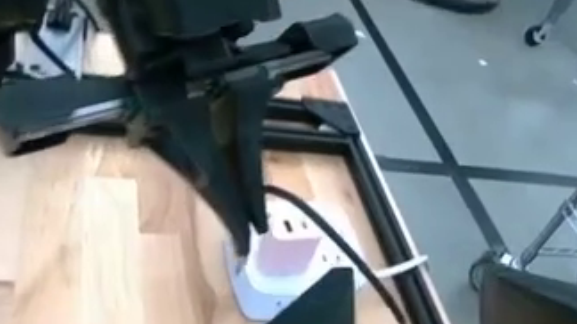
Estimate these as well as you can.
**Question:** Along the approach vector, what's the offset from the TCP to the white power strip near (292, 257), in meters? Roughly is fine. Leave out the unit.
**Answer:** 0.31

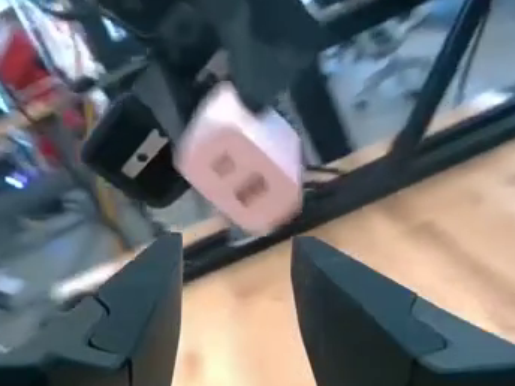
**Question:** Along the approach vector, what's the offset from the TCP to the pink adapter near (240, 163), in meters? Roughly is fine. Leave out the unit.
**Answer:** 0.07

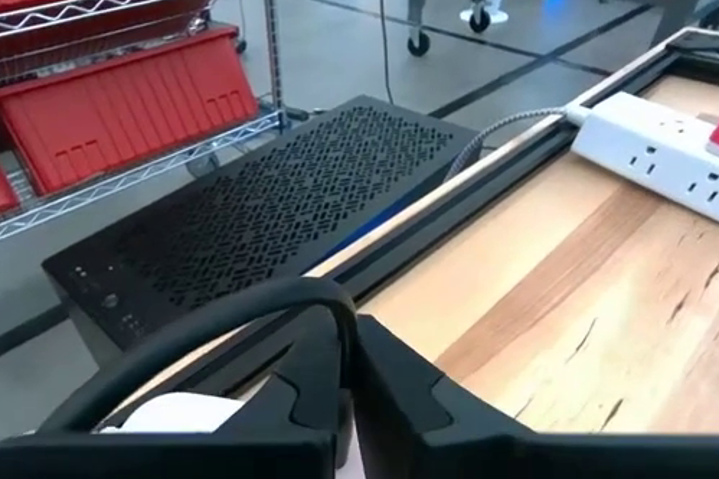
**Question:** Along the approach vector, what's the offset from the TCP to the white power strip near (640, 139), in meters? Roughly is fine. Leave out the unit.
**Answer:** 0.24

